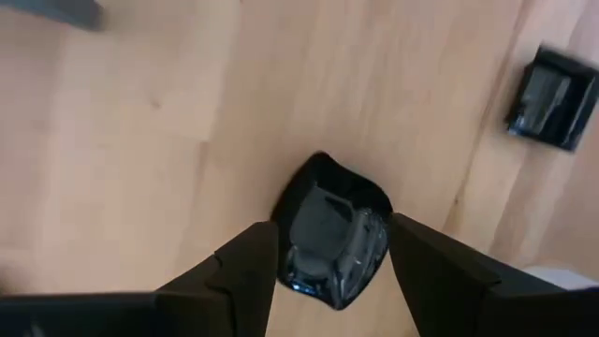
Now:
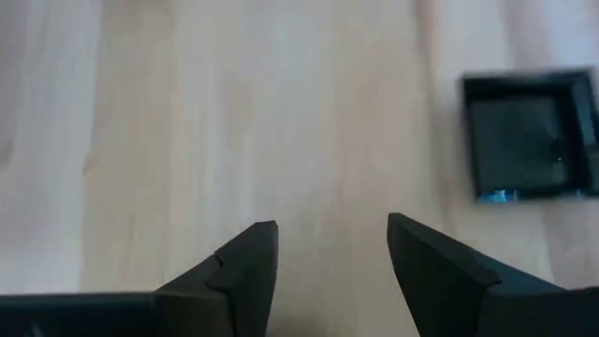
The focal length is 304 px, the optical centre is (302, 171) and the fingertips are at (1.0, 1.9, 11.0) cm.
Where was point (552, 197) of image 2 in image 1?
[538, 141]
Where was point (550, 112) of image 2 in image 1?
[566, 89]
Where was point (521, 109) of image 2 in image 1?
[556, 80]
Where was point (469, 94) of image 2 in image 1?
[536, 58]
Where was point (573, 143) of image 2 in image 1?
[567, 115]
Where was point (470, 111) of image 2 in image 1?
[530, 70]
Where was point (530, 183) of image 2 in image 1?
[531, 129]
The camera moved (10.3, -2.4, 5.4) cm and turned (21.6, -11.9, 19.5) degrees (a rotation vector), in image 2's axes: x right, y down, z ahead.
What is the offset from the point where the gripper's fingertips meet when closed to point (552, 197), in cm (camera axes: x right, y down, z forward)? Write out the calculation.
Same point in image 1: (538, 141)
Lens distortion: small
Without the rotation = (538, 141) rotated by (-21.6, 11.9, -19.5) degrees = (644, 155)
Parallax in x = 644 − 552 = 92 px
Pixels from centre = 644 − 302 = 342 px
Depth = (focal length × move right − pixels from centre × move ahead) ÷ parallax = (304 × 10.3 − 342 × 5.4) ÷ 92 = (3131.2 − 1846.8) ÷ 92 = 1284.4 ÷ 92 = 14.0 cm
Right of the camera ≈ 11.7 cm
Down from the camera ≈ 1.2 cm
From the fingertips = (right, down, depth) − fingertips = (11.7, 1.2, 14.0) − (1.0, 1.9, 11.0) = (10.7, -0.7, 3.0) cm
Between the fingers? no
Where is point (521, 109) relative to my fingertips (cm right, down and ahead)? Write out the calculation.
Same point in image 1: (556, 80)
Lens distortion: small
Without the rotation = (556, 80) rotated by (-21.6, 11.9, -19.5) degrees = (616, 91)
Parallax in x = 616 − 521 = 95 px
Pixels from centre = 616 − 302 = 314 px
Depth = (focal length × move right − pixels from centre × move ahead) ÷ parallax = (304 × 10.3 − 314 × 5.4) ÷ 95 = (3131.2 − 1695.6) ÷ 95 = 1435.6 ÷ 95 = 15.1 cm
Right of the camera ≈ 11.1 cm
Down from the camera ≈ -3.2 cm
From the fingertips = (right, down, depth) − fingertips = (11.1, -3.2, 15.1) − (1.0, 1.9, 11.0) = (10.1, -5.1, 4.1) cm
Between the fingers? no
